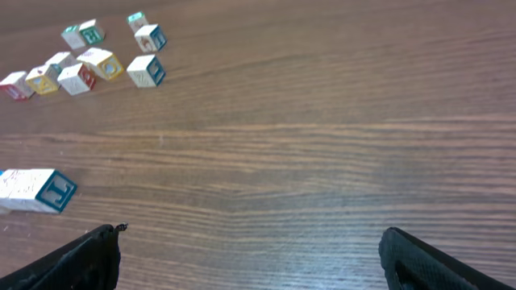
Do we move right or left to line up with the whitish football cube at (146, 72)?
Left, judging by the image.

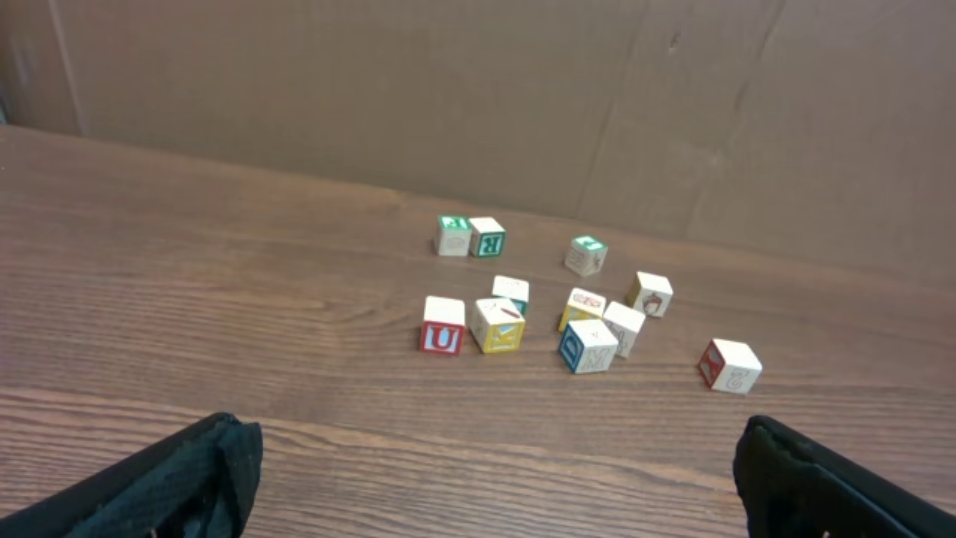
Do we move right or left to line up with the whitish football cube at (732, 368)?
Right, judging by the image.

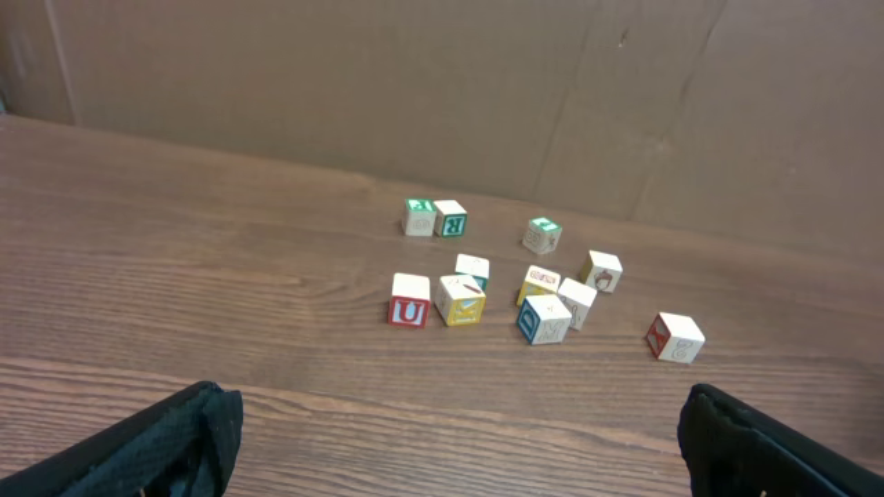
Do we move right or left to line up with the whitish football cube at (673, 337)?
Right, judging by the image.

